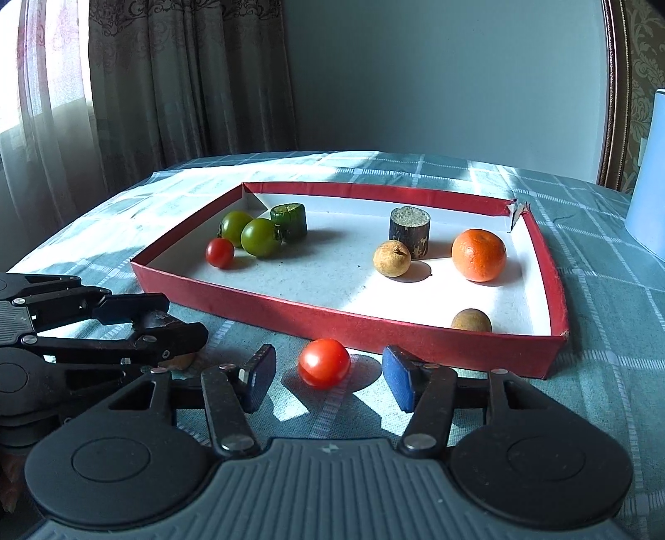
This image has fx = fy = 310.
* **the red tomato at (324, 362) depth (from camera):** 15.3 cm
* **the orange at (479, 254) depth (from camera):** 20.7 cm
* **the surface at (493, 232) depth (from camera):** 28.1 cm
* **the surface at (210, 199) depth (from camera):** 42.4 cm
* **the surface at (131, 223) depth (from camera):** 38.7 cm
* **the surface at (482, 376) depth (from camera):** 15.3 cm
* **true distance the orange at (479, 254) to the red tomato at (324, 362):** 13.6 cm
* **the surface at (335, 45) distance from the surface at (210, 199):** 97.4 cm
